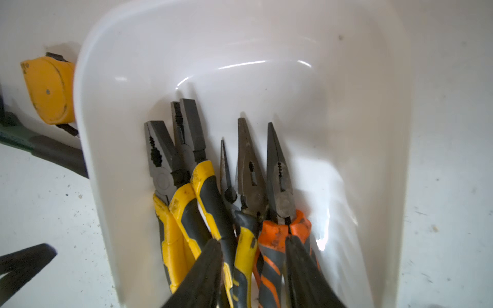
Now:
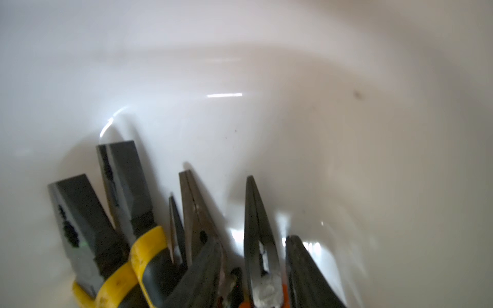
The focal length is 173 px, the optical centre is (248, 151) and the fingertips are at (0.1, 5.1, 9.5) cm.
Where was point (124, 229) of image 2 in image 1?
[186, 160]
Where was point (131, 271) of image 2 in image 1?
[192, 189]
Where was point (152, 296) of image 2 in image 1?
[205, 205]
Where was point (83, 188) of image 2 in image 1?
[164, 130]
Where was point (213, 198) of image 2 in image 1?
[257, 139]
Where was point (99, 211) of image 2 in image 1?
[172, 145]
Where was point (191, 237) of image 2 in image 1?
[243, 164]
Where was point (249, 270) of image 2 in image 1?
[272, 188]
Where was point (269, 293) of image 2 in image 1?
[286, 205]
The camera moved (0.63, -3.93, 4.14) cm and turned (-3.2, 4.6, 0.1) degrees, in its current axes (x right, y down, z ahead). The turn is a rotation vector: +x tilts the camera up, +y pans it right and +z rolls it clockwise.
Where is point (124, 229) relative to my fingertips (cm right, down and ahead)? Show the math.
In image 1: (186, 160)
Lens distortion: small
Without the rotation = (186, 160) rotated by (3.2, -4.6, -0.1) degrees = (170, 151)
Shift in y = 151 - 229 = -78 px
Pixels from centre = 151 - 151 = 0 px
Depth = (focal length * move down - pixels from centre * move ahead) / shift = (173 * (-3.93) - 0 * 4.14) / (-78) = (-679.89 - 0) / (-78) = -679.89 / (-78) = 8.7 cm
Right of the camera: about -6.3 cm
Down from the camera: about 3.7 cm
Offset = (right, down, depth) - fingertips = (-6.3, 3.7, 8.7) - (0.1, 5.1, 9.5) = (-6.4, -1.4, -0.8) cm
Between the fingers? no
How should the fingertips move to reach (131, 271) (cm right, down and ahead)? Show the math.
In image 1: (192, 189)
Lens distortion: small
Without the rotation = (192, 189) rotated by (3.2, -4.6, -0.1) degrees = (177, 180)
Shift in y = 180 - 271 = -91 px
Pixels from centre = 180 - 151 = 29 px
Depth = (focal length * move down - pixels from centre * move ahead) / shift = (173 * (-3.93) - 29 * 4.14) / (-91) = (-679.89 - 120.06) / (-91) = -799.95 / (-91) = 8.8 cm
Right of the camera: about -6.0 cm
Down from the camera: about 5.7 cm
Offset = (right, down, depth) - fingertips = (-6.0, 5.7, 8.8) - (0.1, 5.1, 9.5) = (-6.1, 0.6, -0.7) cm
Between the fingers? no
